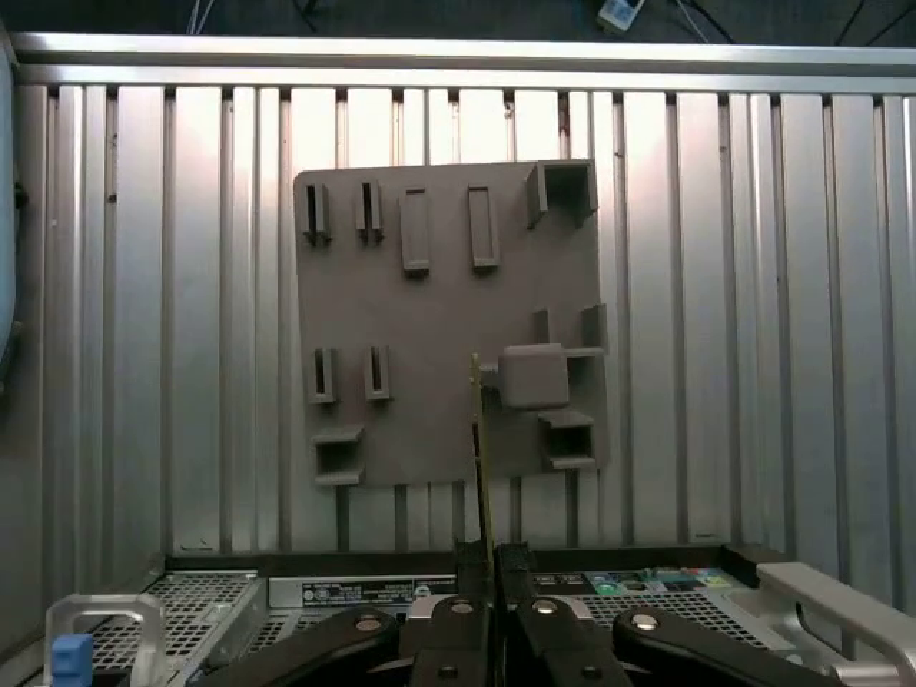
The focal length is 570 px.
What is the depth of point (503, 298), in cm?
39.1
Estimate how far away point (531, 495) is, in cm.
39.4
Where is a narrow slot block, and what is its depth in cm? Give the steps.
Pixel: (481, 213)
Edge pixels: (480, 186), (486, 270)
Span in pixels = √((486 − 480)² + (270 − 186)²) = 84 px
Actual span ≈ 5.8 cm
Depth = focal length × actual span ÷ span in pixels = 570 × 5.8 ÷ 84 = 39.4 cm
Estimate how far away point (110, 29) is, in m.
1.220
